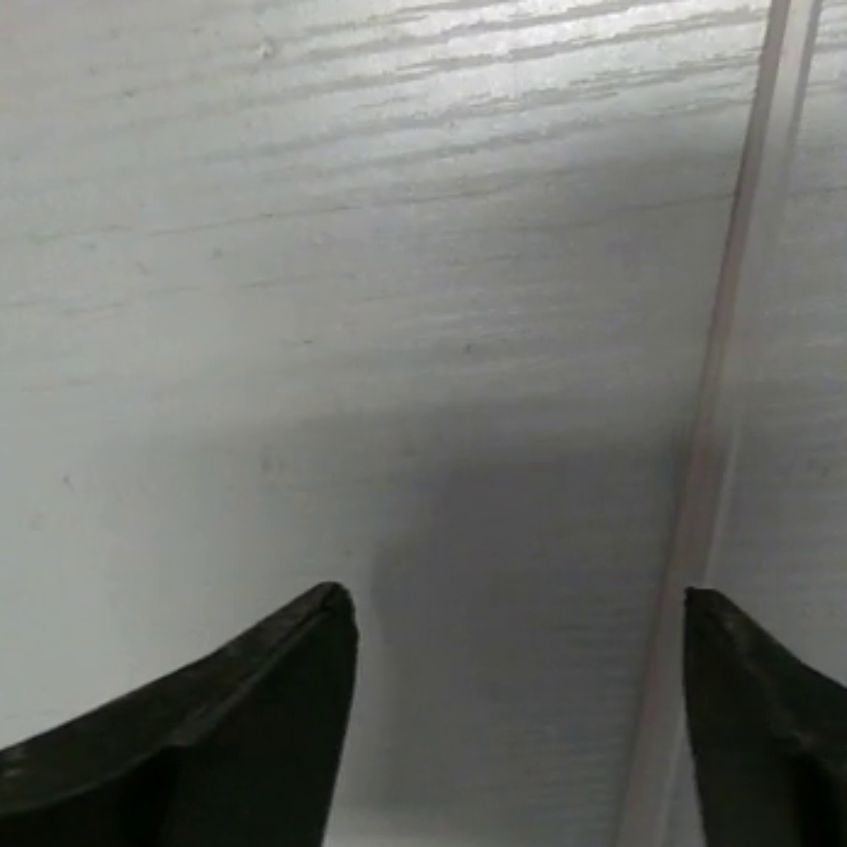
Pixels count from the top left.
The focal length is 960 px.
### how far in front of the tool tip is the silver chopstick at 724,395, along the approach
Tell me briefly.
The approach-axis offset between the TCP and the silver chopstick at 724,395 is 1.0 inches.

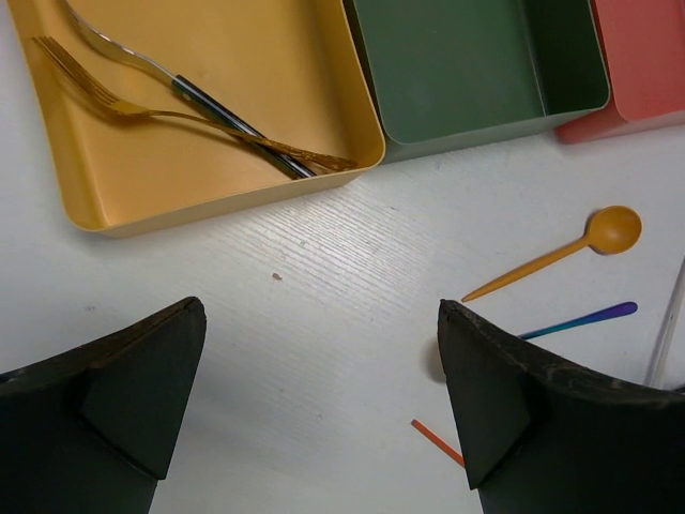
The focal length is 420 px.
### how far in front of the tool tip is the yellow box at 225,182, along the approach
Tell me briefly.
The approach-axis offset between the TCP and the yellow box at 225,182 is 5.6 inches.

